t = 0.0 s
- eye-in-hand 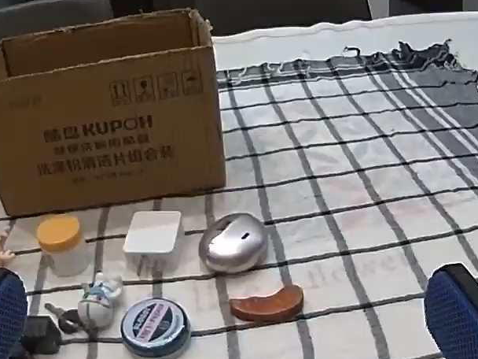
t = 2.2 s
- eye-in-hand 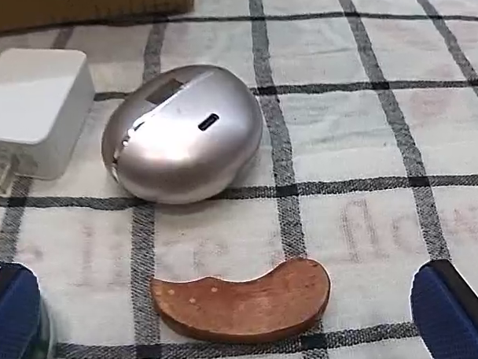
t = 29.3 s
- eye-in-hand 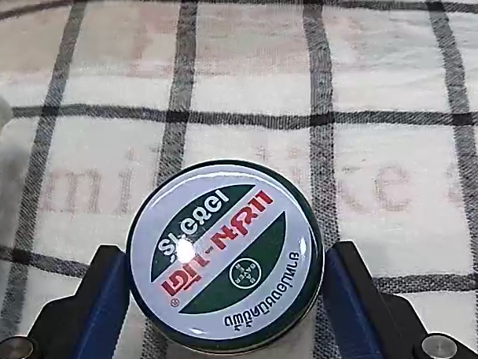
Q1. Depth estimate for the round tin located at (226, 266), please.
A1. Roughly 4.2in

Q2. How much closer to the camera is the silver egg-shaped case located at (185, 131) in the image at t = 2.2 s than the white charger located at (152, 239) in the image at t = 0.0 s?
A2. 9.2in

